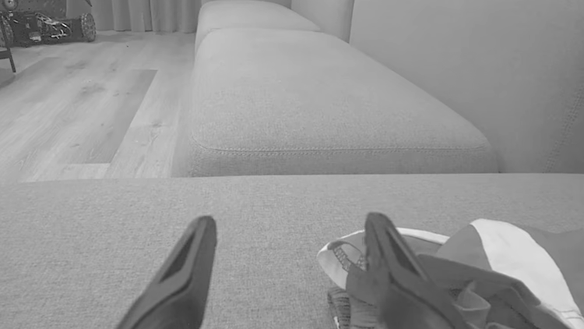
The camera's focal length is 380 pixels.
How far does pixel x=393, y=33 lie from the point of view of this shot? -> 118.3cm
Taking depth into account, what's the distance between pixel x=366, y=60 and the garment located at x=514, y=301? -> 99.2cm
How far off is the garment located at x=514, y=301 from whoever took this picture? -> 17.7cm
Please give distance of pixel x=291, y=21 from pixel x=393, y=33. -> 78.7cm
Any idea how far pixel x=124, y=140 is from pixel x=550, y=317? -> 139.5cm
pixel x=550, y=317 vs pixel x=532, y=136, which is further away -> Pixel x=532, y=136
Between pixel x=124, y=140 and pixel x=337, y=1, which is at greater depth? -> Pixel x=337, y=1
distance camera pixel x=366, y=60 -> 109.7cm
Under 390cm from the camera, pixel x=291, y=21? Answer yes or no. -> Yes
